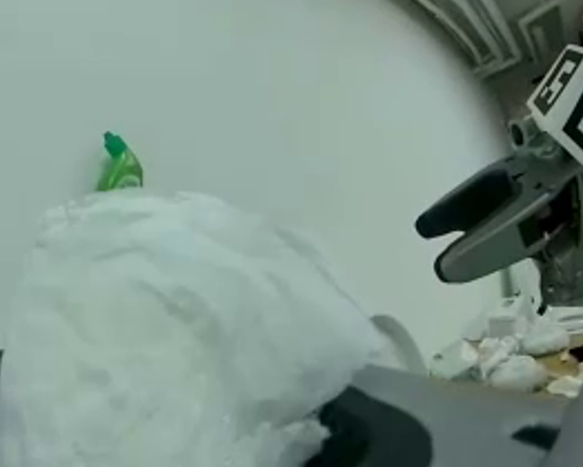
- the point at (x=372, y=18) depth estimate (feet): 5.0
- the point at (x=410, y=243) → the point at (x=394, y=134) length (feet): 1.3
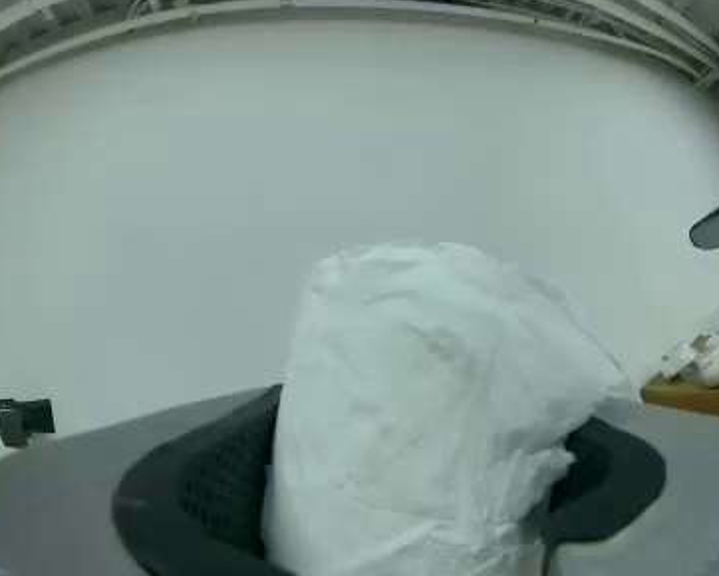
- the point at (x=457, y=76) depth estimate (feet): 3.3
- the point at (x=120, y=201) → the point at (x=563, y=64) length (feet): 7.0
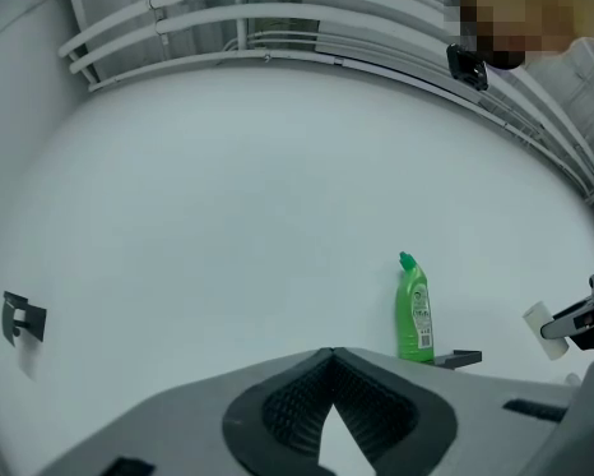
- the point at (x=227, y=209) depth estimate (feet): 1.6
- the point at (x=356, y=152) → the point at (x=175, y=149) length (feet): 2.0
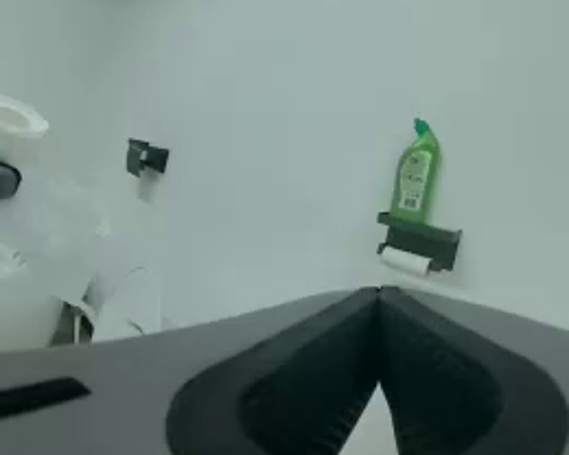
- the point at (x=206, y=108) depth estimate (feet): 4.0
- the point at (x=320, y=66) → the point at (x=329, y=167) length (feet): 1.0
